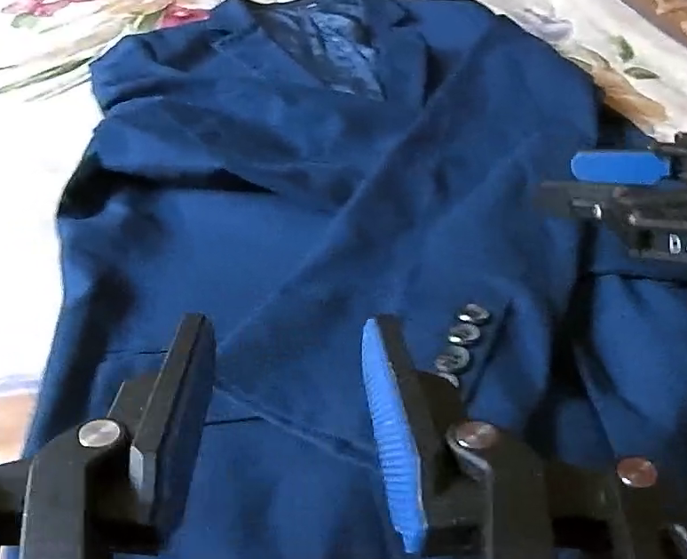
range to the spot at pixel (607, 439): 0.20 m
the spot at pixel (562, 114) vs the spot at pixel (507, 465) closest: the spot at pixel (507, 465)
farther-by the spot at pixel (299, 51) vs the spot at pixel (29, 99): 0.07 m
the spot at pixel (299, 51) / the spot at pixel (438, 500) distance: 0.47 m
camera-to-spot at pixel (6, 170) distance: 0.34 m
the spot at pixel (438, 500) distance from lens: 0.07 m
